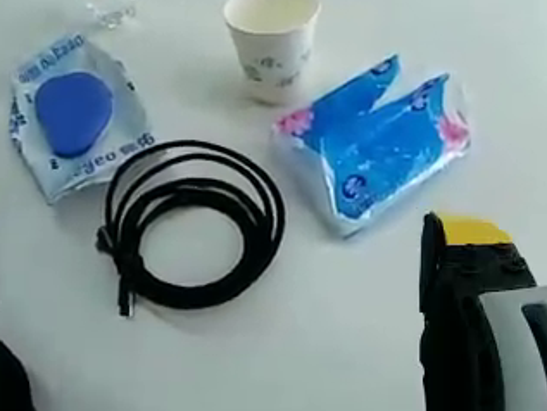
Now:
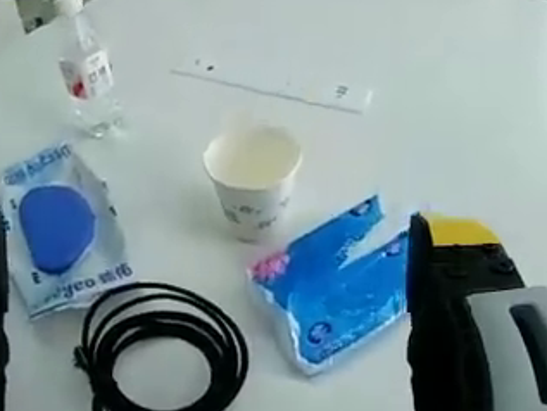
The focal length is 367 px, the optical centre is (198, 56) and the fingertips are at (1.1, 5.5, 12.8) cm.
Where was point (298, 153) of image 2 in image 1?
[317, 4]
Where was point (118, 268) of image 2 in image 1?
[140, 139]
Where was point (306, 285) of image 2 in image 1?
[334, 136]
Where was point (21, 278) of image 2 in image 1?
[39, 168]
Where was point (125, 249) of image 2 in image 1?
[146, 121]
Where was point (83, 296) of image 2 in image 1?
[105, 169]
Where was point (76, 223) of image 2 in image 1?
[94, 105]
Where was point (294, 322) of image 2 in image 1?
[328, 169]
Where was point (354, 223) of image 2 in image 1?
[376, 81]
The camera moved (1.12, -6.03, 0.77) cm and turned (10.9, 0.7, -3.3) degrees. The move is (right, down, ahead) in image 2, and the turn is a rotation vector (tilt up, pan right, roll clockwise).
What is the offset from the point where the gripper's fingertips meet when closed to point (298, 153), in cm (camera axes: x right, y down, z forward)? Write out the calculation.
Same point in image 1: (317, 4)
Lens distortion: too large to triangulate
Depth by eye ≈ 27.0 cm
Right of the camera ≈ 7.8 cm
Down from the camera ≈ 7.5 cm
From the fingertips = (right, down, depth) - fingertips = (7.8, 7.5, 27.0) - (1.1, 5.5, 12.8) = (6.7, 2.0, 14.2) cm
Between the fingers? no
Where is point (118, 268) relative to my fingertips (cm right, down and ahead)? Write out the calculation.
Same point in image 1: (140, 139)
Lens distortion: too large to triangulate
Depth by eye ≈ 27.0 cm
Right of the camera ≈ -6.8 cm
Down from the camera ≈ 18.1 cm
From the fingertips = (right, down, depth) - fingertips = (-6.8, 18.1, 27.0) - (1.1, 5.5, 12.8) = (-7.9, 12.6, 14.2) cm
Between the fingers? no
